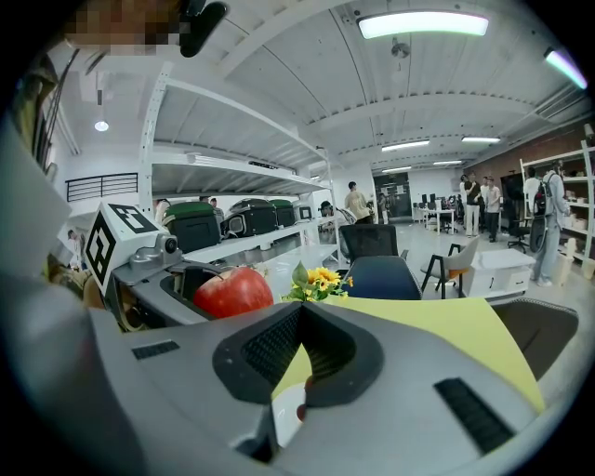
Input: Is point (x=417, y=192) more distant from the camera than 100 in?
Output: Yes
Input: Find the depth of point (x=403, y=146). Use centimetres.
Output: The depth is 267.5 cm.
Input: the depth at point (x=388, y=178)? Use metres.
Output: 4.934 m or so.
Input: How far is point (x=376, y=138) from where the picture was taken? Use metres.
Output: Depth: 3.079 m.
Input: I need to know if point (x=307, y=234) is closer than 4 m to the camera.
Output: Yes
